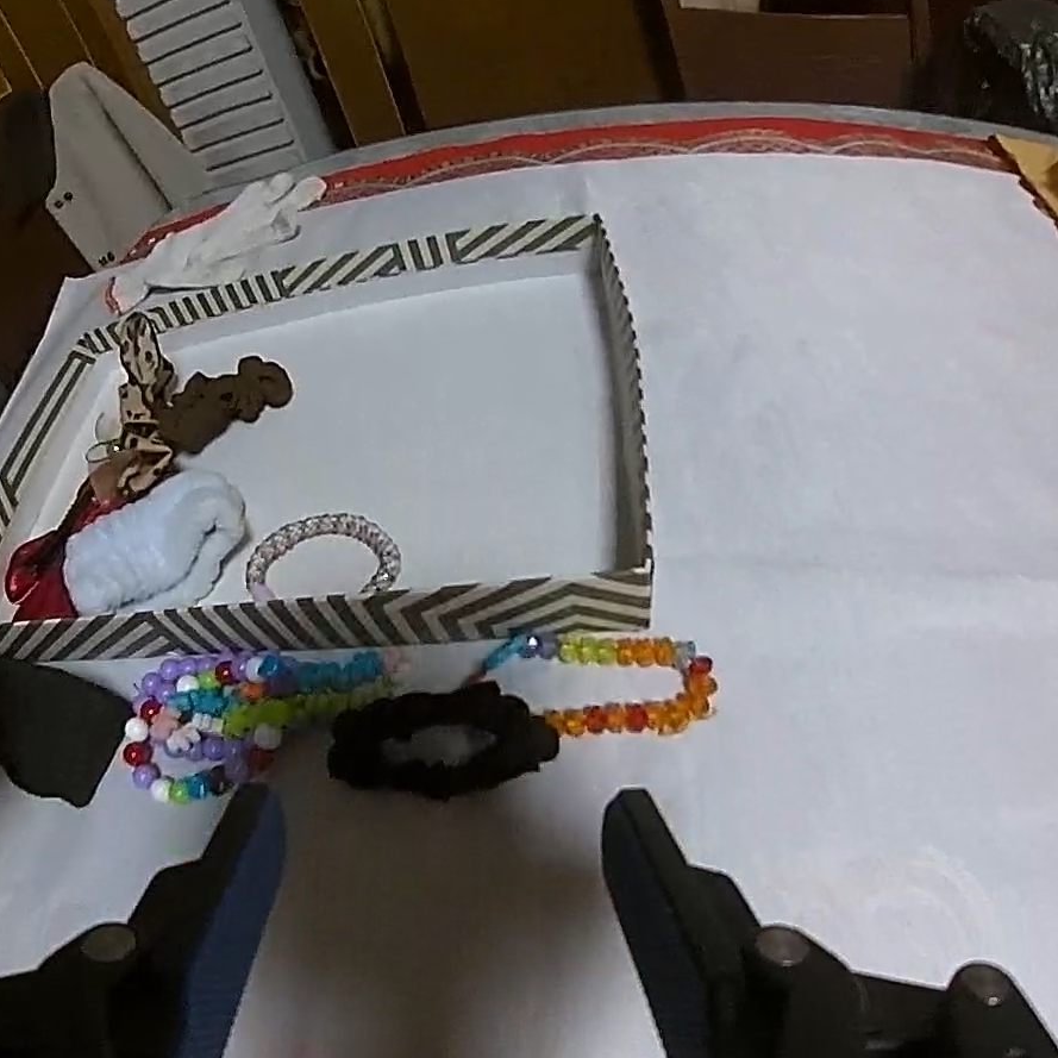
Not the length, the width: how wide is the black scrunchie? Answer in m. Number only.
0.034
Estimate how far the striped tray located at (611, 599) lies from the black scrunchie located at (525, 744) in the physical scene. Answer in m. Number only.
0.052
